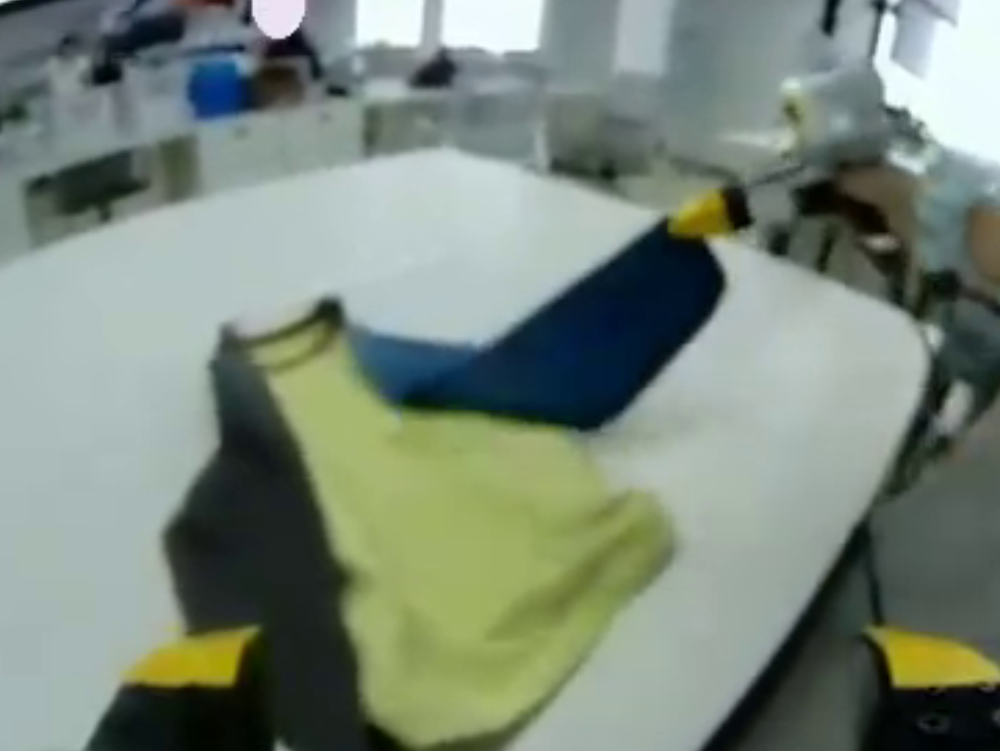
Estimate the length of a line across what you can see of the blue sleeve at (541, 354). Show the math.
Real span ~ 27.2 cm
Edge pixels: (404, 403), (725, 290)
Apparent span = sqrt((725 - 404)**2 + (403 - 290)**2) = 340 px
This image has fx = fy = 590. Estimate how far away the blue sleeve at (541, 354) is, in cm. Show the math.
Distance from the camera = focal length * real span / apparent span = 590 * 27.2 / 340 = 47.2 cm
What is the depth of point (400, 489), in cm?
38.9
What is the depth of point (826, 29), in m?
0.846
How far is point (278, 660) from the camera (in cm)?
25.9
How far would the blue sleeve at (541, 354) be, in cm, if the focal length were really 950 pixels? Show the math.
Distance from the camera = focal length * real span / apparent span = 950 * 27.2 / 340 = 76.0 cm
